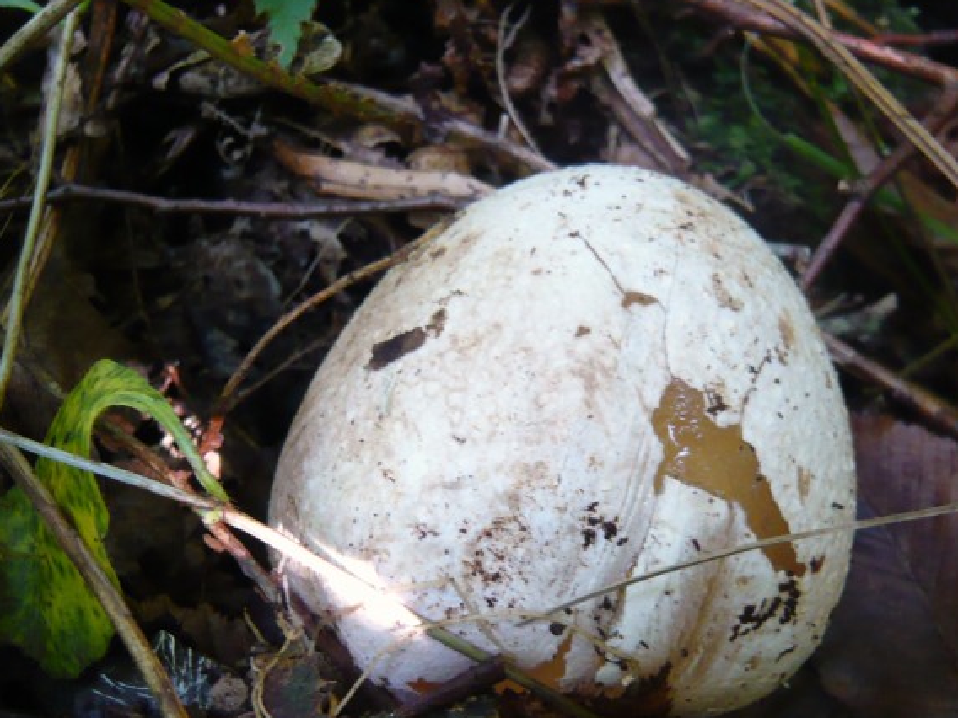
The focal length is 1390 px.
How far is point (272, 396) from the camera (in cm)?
14.1
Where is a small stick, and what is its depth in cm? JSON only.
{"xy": [115, 617], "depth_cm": 10.7}
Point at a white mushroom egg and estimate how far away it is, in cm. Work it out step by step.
Pixel: (579, 454)
Edge pixels: (275, 484), (847, 423)
Size in pixels = √((847 − 275)² + (484 − 423)²) = 575 px
True size ≈ 4.6 cm
Distance from the camera = focal length × true size ÷ size in pixels = 1390 × 4.6 ÷ 575 = 11.1 cm
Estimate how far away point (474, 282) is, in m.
0.115
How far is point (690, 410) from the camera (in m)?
0.111
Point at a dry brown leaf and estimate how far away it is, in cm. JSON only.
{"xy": [950, 609], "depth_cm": 13.5}
